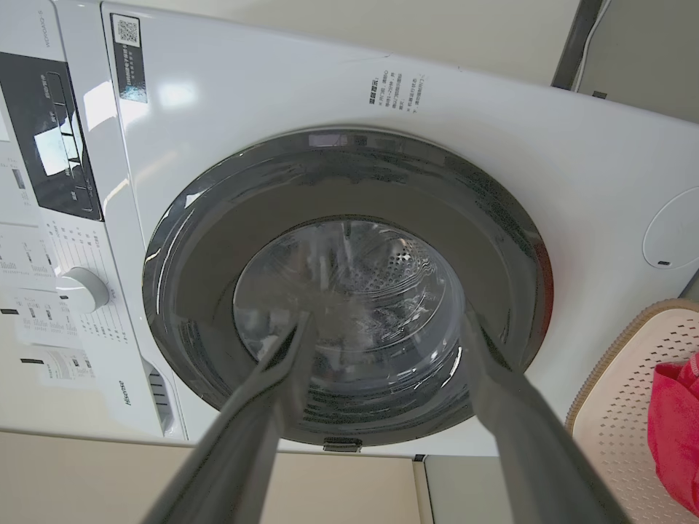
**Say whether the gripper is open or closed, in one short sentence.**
The gripper is open.

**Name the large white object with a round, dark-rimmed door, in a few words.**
A front-loading washing machine.

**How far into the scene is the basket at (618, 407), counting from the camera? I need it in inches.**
I'd say 15.7 inches.

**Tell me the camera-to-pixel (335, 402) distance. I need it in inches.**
I'd estimate 20.6 inches.

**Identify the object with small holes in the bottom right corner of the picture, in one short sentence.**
It is a beige basket with reddish-pink fabric in it.

